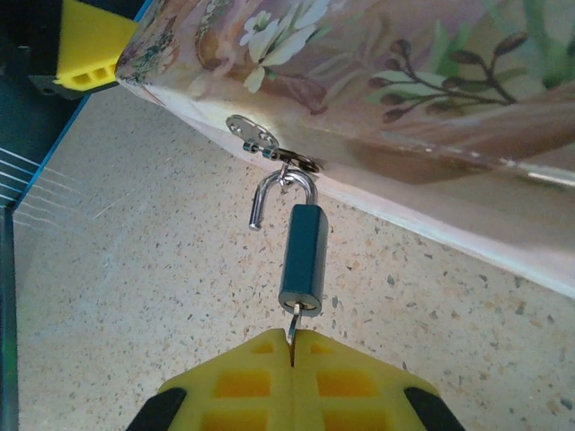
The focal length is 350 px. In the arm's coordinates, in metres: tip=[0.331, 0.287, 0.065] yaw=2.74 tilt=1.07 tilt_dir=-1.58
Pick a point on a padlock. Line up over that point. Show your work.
Padlock: at (304, 262)
Spot straight below the gripper: (377, 366)
Offset right in the picture ≈ 0.009 m (measured in the arm's xy plane; from this camera angle, the point appears left of the landing spot)
Offset up in the picture ≈ 0.019 m
Picture right, in the arm's axes = (cos(yaw), sin(yaw)) = (cos(2.74), sin(2.74)) = (-0.920, 0.391)
Picture up, in the arm's axes = (-sin(yaw), cos(yaw)) = (-0.391, -0.920)
Move = offset right × picture right + offset up × picture up = 0.009 × (-0.920, 0.391) + 0.019 × (-0.391, -0.920) = (-0.016, -0.014) m
Target = tip + move = (0.331, 0.287) + (-0.016, -0.014) = (0.315, 0.273) m
Length of the move = √((-0.016)² + (-0.014)²) = 0.021 m
Lined up to begin with (within 0.02 m)? 0.021 ≥ 0.02, so no
